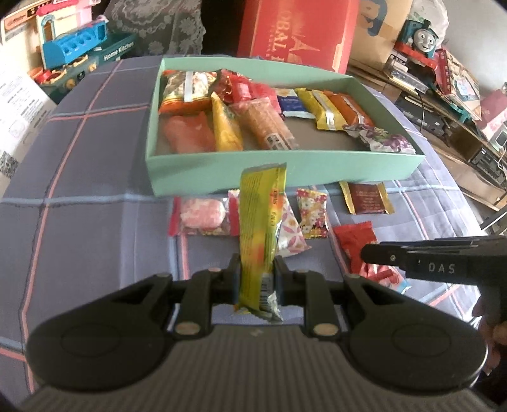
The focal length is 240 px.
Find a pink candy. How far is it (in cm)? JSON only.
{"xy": [201, 214], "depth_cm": 21.9}
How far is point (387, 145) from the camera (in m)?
0.282
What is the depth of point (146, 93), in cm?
33.1
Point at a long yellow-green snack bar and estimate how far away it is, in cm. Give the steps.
Pixel: (259, 222)
Endpoints: (258, 316), (264, 165)
Size in the image = sqrt((264 - 258)^2 + (316 - 165)^2) = 151 px
True size: about 9.6 cm
Distance from the camera = focal length * true size / size in the image = 240 * 9.6 / 151 = 15.3 cm
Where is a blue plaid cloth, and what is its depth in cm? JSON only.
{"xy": [79, 190], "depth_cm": 20.8}
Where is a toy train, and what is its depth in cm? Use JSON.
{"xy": [421, 35], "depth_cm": 52.6}
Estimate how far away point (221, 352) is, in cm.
5.1
